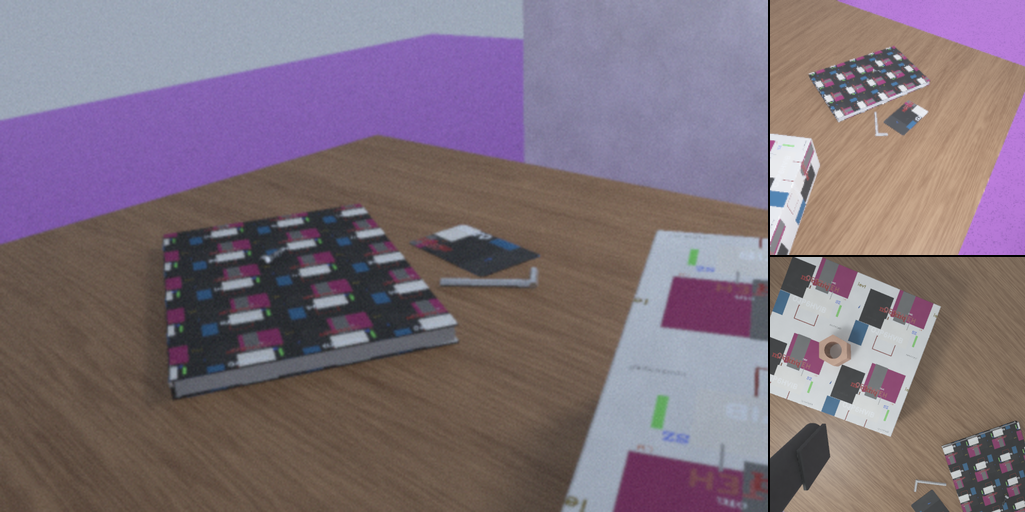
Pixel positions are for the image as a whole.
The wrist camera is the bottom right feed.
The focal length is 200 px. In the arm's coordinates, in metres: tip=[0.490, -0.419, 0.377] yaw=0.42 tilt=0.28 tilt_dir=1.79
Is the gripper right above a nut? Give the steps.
Nut: pixel (827, 346)
Where the gripper would land: (916, 392)
Offset right in the image ≈ -0.135 m
Offset up in the image ≈ 0.071 m
Image right, in the arm's axes = (cos(yaw), sin(yaw)) = (cos(0.42), sin(0.42)) = (0.913, 0.408)
Image up, in the arm's axes = (-sin(yaw), cos(yaw)) = (-0.408, 0.913)
Move = offset right * image right + offset up * image up = -0.135 * (0.913, 0.408) + 0.071 * (-0.408, 0.913) = (-0.152, 0.010) m
Goal = tip + move = (0.490, -0.419) + (-0.152, 0.010) = (0.338, -0.409) m
Length of the move = sqrt((-0.152)^2 + 0.010^2) = 0.152 m
Lined up (within 0.02 m)? 0.152 >= 0.02, so no
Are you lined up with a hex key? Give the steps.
Hex key: pixel (926, 482)
Where the gripper would land: (916, 392)
Offset right in the image ≈ 0.025 m
Offset up in the image ≈ -0.177 m
Image right, in the arm's axes = (cos(yaw), sin(yaw)) = (cos(0.42), sin(0.42)) = (0.913, 0.408)
Image up, in the arm's axes = (-sin(yaw), cos(yaw)) = (-0.408, 0.913)
Move = offset right * image right + offset up * image up = 0.025 * (0.913, 0.408) + (-0.177) * (-0.408, 0.913) = (0.095, -0.151) m
Goal = tip + move = (0.490, -0.419) + (0.095, -0.151) = (0.585, -0.570) m
Length of the move = sqrt(0.095^2 + (-0.151)^2) = 0.178 m
Lined up (within 0.02 m)? 0.178 >= 0.02, so no
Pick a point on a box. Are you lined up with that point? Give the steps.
Box: pixel (859, 319)
Where the gripper would land: (916, 392)
Offset right in the image ≈ -0.093 m
Offset up in the image ≈ 0.115 m
Image right, in the arm's axes = (cos(yaw), sin(yaw)) = (cos(0.42), sin(0.42)) = (0.913, 0.408)
Image up, in the arm's axes = (-sin(yaw), cos(yaw)) = (-0.408, 0.913)
Move = offset right * image right + offset up * image up = -0.093 * (0.913, 0.408) + 0.115 * (-0.408, 0.913) = (-0.132, 0.067) m
Goal = tip + move = (0.490, -0.419) + (-0.132, 0.067) = (0.358, -0.352) m
Length of the move = sqrt((-0.132)^2 + 0.067^2) = 0.148 m
Lined up (within 0.02 m)? 0.148 >= 0.02, so no
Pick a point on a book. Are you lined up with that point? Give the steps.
Book: pixel (994, 472)
Where the gripper would land: (916, 392)
Offset right in the image ≈ 0.157 m
Offset up in the image ≈ -0.152 m
Image right, in the arm's axes = (cos(yaw), sin(yaw)) = (cos(0.42), sin(0.42)) = (0.913, 0.408)
Image up, in the arm's axes = (-sin(yaw), cos(yaw)) = (-0.408, 0.913)
Move = offset right * image right + offset up * image up = 0.157 * (0.913, 0.408) + (-0.152) * (-0.408, 0.913) = (0.205, -0.075) m
Goal = tip + move = (0.490, -0.419) + (0.205, -0.075) = (0.695, -0.494) m
Length of the move = sqrt(0.205^2 + (-0.075)^2) = 0.218 m
Lined up (within 0.02 m)? 0.218 >= 0.02, so no
